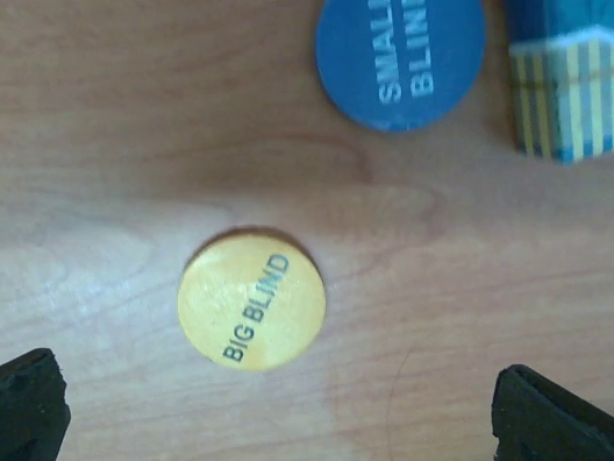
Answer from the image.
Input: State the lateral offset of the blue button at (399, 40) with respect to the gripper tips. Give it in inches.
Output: 1.2 in to the right to line up with the blue button at (399, 40).
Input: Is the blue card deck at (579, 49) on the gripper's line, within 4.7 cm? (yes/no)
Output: No
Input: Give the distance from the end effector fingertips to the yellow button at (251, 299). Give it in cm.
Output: That's about 5.1 cm.
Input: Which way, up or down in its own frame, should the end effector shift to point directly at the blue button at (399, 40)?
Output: In the tool frame, the vertical direction toward the blue button at (399, 40) is up.
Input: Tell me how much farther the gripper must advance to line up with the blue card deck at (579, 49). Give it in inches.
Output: 1.9 in.
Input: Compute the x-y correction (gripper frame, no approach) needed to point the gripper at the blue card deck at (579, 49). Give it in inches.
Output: To center the blue card deck at (579, 49) on the tool axis, the gripper moves 2.8 in to the right and 2.3 in up.
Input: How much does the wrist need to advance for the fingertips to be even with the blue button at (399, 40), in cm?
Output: About 6.2 cm, forward only.
